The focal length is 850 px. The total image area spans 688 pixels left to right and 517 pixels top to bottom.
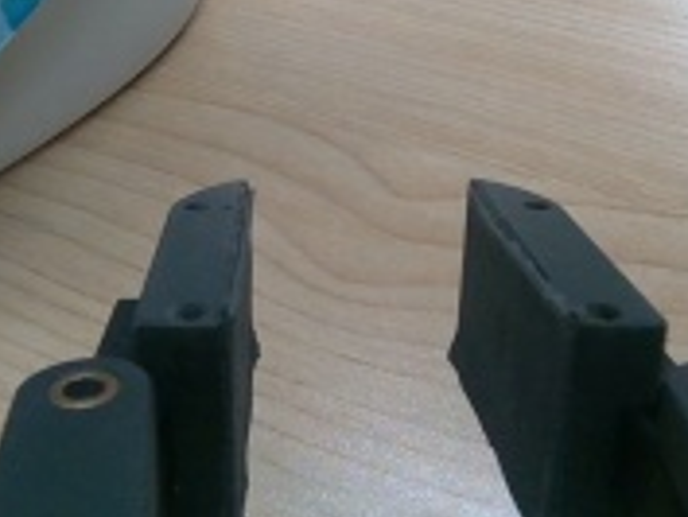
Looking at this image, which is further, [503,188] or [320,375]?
[320,375]

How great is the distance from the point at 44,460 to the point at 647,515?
0.168 feet

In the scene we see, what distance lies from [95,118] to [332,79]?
6.1cm

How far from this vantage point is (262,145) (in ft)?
0.657

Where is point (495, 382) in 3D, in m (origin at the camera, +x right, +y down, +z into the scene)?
(0.017, 0.014, 0.096)

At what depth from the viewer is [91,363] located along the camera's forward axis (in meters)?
0.073

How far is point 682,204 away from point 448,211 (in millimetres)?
48

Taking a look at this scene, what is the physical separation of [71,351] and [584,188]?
113 mm

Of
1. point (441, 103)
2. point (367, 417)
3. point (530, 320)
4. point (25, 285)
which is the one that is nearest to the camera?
point (530, 320)

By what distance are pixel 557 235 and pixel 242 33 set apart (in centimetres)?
15.8

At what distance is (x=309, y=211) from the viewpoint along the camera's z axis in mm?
187

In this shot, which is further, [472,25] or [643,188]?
[472,25]

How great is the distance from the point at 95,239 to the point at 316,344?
5.8 cm

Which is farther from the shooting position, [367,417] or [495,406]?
[367,417]

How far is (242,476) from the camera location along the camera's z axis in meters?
0.087

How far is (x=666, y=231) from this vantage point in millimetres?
177

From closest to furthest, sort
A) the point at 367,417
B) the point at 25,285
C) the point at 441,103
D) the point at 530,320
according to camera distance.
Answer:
the point at 530,320, the point at 367,417, the point at 25,285, the point at 441,103

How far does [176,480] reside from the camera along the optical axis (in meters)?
0.080

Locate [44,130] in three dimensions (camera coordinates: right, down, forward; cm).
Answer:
(-7.3, -3.1, 20.0)

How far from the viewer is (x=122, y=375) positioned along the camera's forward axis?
2.83 inches

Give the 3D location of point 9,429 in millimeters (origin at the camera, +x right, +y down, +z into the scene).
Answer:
(-26, 13, 65)

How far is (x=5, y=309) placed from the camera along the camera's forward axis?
0.583 ft

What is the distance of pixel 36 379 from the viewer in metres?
0.071
